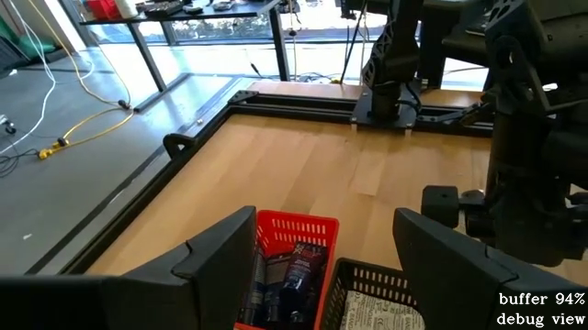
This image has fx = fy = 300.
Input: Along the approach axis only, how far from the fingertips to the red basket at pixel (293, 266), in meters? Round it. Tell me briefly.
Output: That'd be 0.20 m.
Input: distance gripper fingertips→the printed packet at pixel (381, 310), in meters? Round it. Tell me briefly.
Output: The fingertips are 0.28 m from the printed packet at pixel (381, 310).
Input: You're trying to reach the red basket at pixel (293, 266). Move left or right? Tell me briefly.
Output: Left, that's it.
